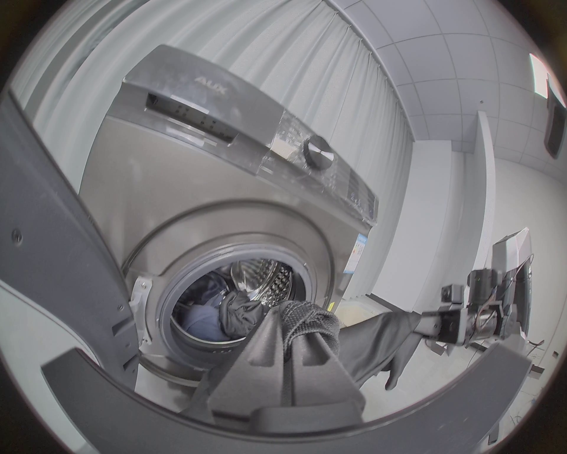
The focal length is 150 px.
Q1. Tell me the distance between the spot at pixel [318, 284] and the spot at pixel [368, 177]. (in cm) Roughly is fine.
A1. 138 centimeters.

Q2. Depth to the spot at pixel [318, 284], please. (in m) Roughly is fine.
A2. 0.35 meters.

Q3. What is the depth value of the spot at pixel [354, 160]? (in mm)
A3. 1153 millimeters.

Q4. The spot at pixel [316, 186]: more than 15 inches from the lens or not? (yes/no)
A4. No.

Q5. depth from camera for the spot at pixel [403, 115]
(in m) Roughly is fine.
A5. 1.70 meters.

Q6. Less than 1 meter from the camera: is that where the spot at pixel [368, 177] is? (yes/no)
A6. No.

